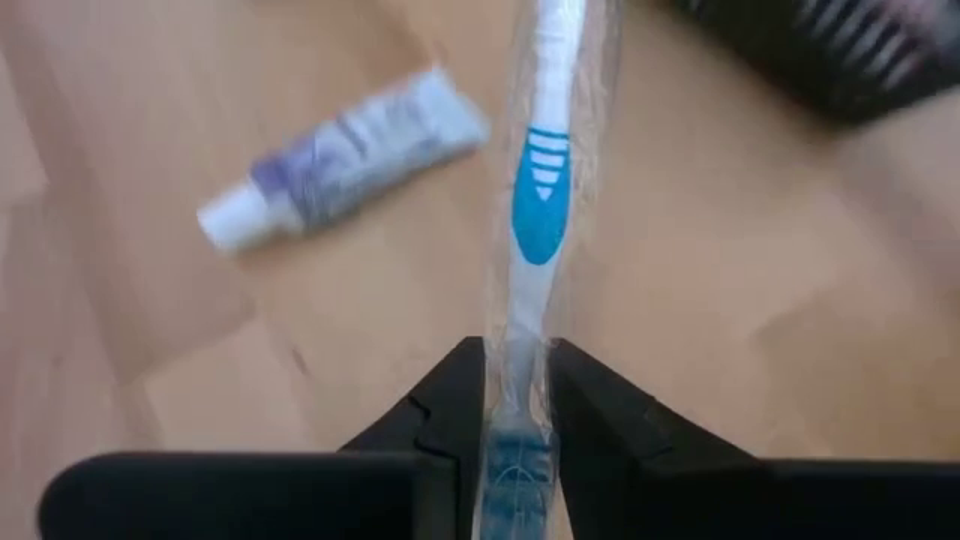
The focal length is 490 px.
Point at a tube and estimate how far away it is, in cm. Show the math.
Position in the image: (417, 125)
Opposite edges: (207, 235), (467, 98)
Size in the image = sqrt((467 - 207)^2 + (235 - 98)^2) = 294 px
Real size ≈ 10.1 cm
Depth = focal length * real size / size in the image = 490 * 10.1 / 294 = 16.8 cm
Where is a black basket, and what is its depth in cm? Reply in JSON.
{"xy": [861, 54], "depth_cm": 15.3}
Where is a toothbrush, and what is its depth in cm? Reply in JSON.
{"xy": [518, 473], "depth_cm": 10.3}
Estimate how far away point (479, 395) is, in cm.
8.4
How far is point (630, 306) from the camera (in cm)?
16.3
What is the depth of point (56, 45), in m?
0.19
